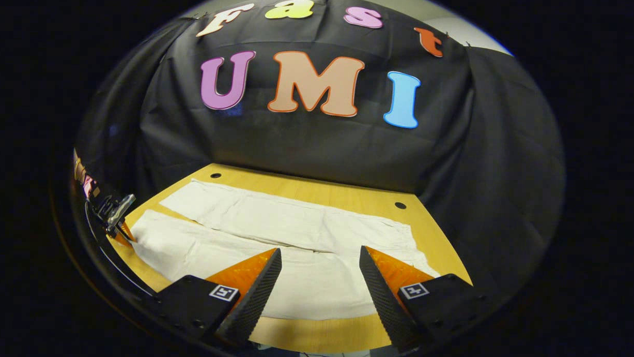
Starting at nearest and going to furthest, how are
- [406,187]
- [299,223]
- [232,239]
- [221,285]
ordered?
[221,285]
[232,239]
[299,223]
[406,187]

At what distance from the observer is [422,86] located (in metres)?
0.478

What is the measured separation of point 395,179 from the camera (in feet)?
2.267

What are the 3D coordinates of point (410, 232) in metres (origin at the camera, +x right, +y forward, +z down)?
(0.287, 0.425, 0.188)

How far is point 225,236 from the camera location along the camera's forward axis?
0.338 metres

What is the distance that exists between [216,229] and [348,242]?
1.123 ft

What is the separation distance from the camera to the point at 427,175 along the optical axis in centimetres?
67.2

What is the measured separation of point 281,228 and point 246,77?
0.606 meters

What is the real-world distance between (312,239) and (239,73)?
26.98 inches

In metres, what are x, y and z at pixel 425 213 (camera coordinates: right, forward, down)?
(0.448, 0.565, 0.163)

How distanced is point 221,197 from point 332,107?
524 millimetres

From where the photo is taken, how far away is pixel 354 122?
0.575 m

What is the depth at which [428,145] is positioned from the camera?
0.598 m

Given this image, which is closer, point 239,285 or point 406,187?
point 239,285

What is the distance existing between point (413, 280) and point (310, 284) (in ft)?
0.814

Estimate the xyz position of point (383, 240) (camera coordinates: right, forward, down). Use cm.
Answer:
(17.9, 39.4, 19.0)

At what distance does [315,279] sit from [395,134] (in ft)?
2.040

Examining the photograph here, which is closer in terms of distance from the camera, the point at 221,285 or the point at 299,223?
the point at 221,285

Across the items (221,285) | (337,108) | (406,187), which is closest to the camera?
(221,285)

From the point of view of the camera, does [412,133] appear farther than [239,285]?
Yes

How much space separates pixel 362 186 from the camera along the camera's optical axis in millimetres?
721

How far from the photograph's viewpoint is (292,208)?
0.503 m

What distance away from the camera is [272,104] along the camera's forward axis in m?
0.537
